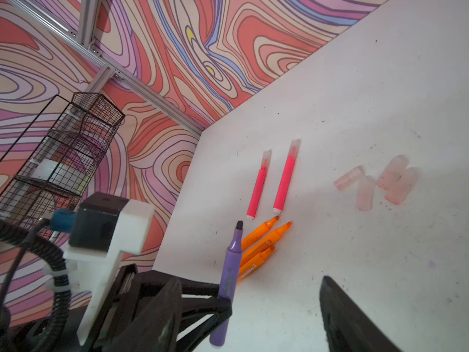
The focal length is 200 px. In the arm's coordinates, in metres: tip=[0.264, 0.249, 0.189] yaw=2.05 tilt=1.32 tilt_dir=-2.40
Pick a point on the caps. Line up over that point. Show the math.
Caps: at (365, 194)
Going straight down, the gripper lands at: (377, 325)
Gap right in the picture ≈ 0.040 m (measured in the arm's xy plane; from this camera angle, the point appears left of the landing spot)
Gap up in the picture ≈ 0.121 m
Picture right, in the arm's axes = (cos(yaw), sin(yaw)) = (cos(2.05), sin(2.05)) = (-0.461, 0.887)
Picture up, in the arm's axes = (-sin(yaw), cos(yaw)) = (-0.887, -0.461)
Move = gap right · picture right + gap up · picture up = 0.040 · (-0.461, 0.887) + 0.121 · (-0.887, -0.461) = (-0.126, -0.020) m
Goal = tip + move = (0.264, 0.249) + (-0.126, -0.020) = (0.138, 0.229) m
Distance to move = √((-0.126)² + (-0.020)²) = 0.128 m
Lined up to begin with (within 0.02 m)? 0.128 ≥ 0.02, so no
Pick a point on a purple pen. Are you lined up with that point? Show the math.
Purple pen: at (231, 267)
Going straight down, the gripper lands at: (377, 325)
Gap right in the picture ≈ -0.068 m
Gap up in the picture ≈ 0.038 m
Picture right, in the arm's axes = (cos(yaw), sin(yaw)) = (cos(2.05), sin(2.05)) = (-0.461, 0.887)
Picture up, in the arm's axes = (-sin(yaw), cos(yaw)) = (-0.887, -0.461)
Move = gap right · picture right + gap up · picture up = -0.068 · (-0.461, 0.887) + 0.038 · (-0.887, -0.461) = (-0.002, -0.078) m
Goal = tip + move = (0.264, 0.249) + (-0.002, -0.078) = (0.262, 0.171) m
Distance to move = √((-0.002)² + (-0.078)²) = 0.078 m
Lined up (within 0.02 m)? 0.078 ≥ 0.02, so no
